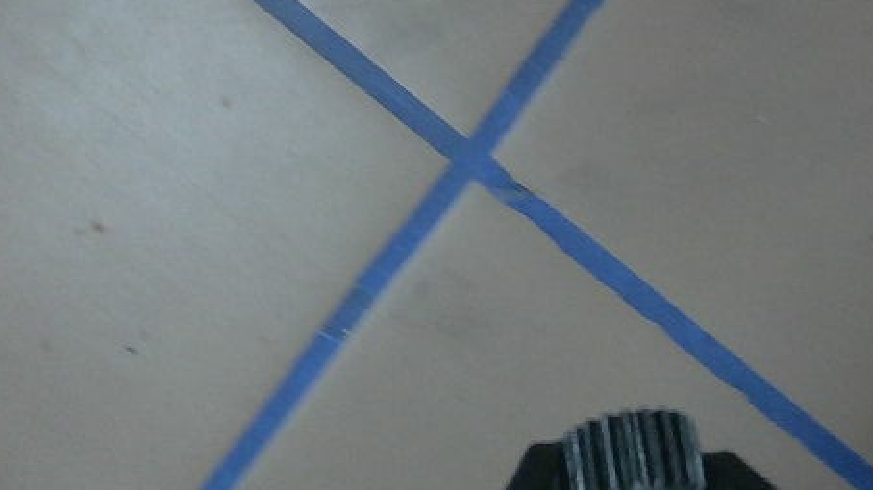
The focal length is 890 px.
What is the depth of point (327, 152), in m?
0.32
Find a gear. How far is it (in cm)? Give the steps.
Location: (633, 465)
Endpoints: (565, 474), (702, 455)
Size in pixels = √((702 − 565)² + (474 − 455)²) = 138 px
True size ≈ 2.2 cm
Depth = focal length × true size ÷ size in pixels = 890 × 2.2 ÷ 138 = 14.2 cm
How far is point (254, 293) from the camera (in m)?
0.33
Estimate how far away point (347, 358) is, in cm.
33.0
